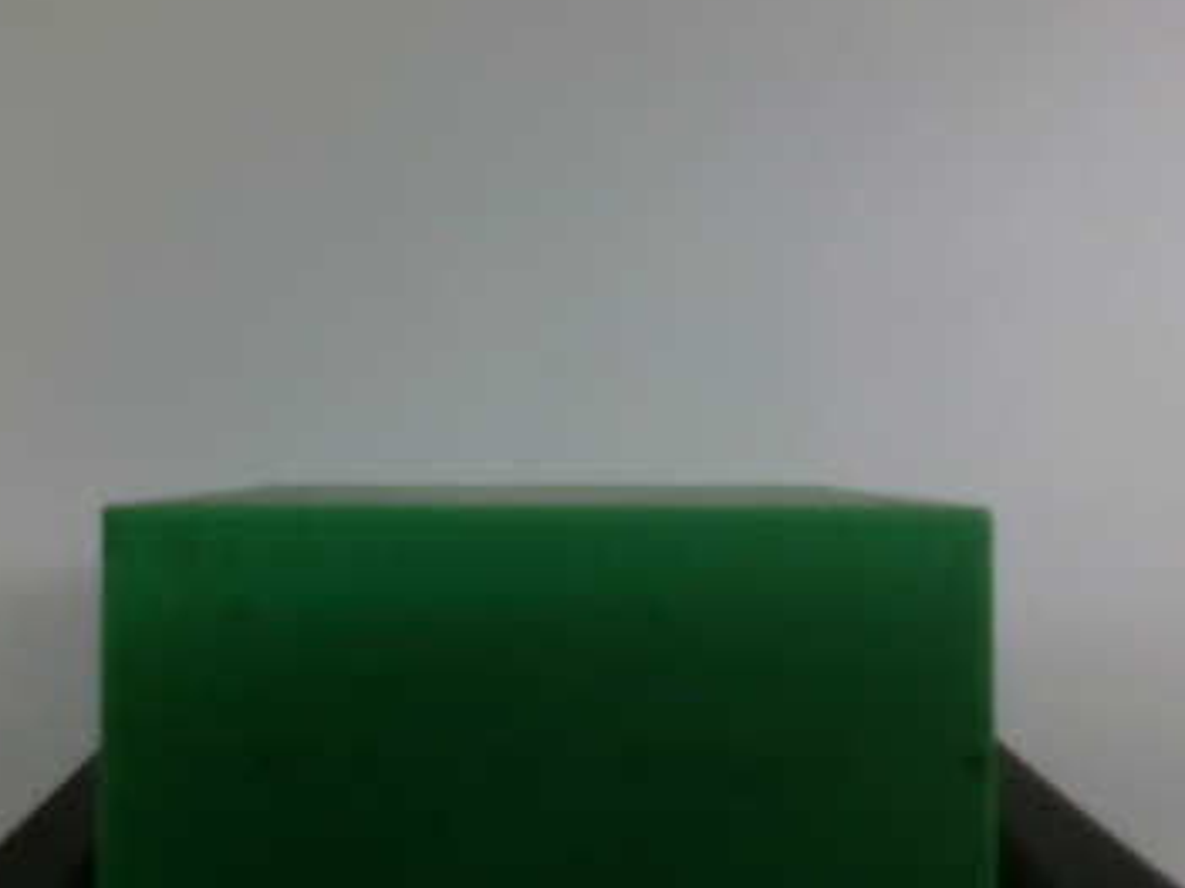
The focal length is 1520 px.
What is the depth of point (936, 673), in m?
0.085
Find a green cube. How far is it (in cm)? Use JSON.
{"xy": [548, 758], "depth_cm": 8.3}
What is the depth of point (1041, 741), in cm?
16.9
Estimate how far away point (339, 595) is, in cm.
8.3
